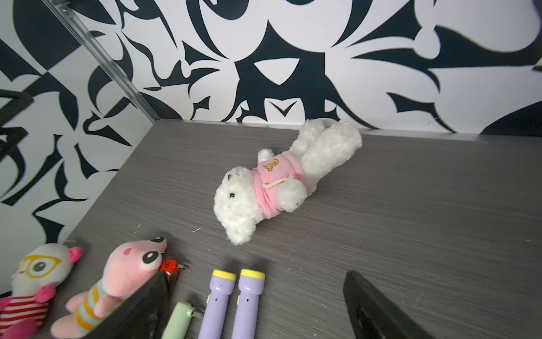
Depth to the white rabbit plush at (260, 192), please.

35.8 centimeters

Please check if the fingers are aligned to the white rabbit plush at (260, 192) within 5 centimeters. (Y/N)

N

my fingertips and the pink plush at (134, 262): how far apart?

39.2 centimeters

